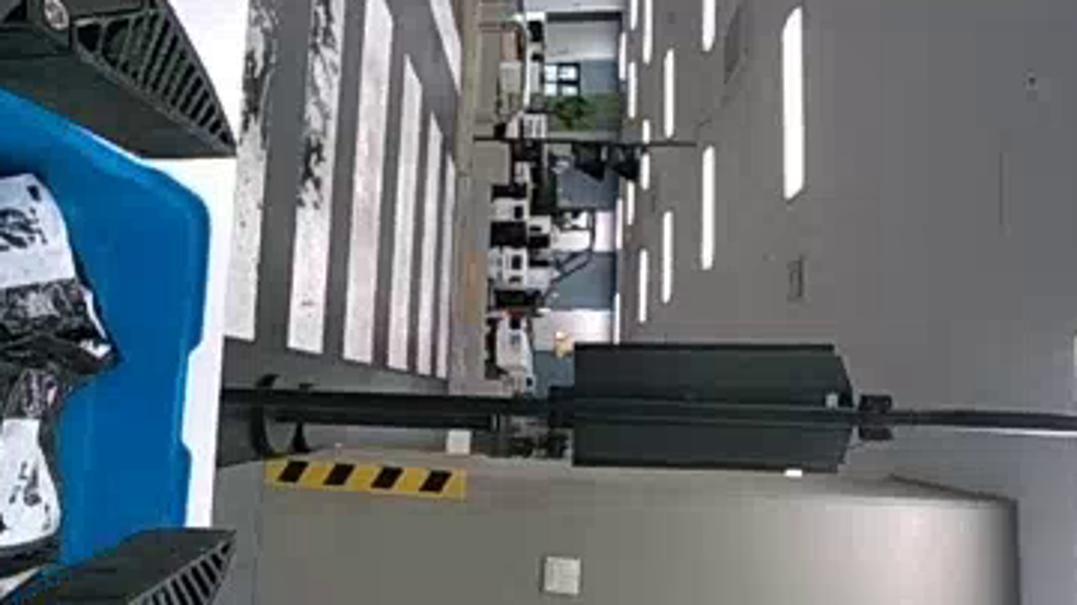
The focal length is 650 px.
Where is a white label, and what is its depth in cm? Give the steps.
Position in the image: (16, 516)
Endpoints: (16, 420), (16, 546)
Span in pixels = 546 − 420 = 126 px
Actual span ≈ 7.0 cm
Depth = focal length × actual span / span in pixels = 650 × 7.0 / 126 = 36.1 cm
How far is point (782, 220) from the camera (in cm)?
458.4
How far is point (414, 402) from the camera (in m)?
1.75
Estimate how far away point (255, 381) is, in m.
2.48
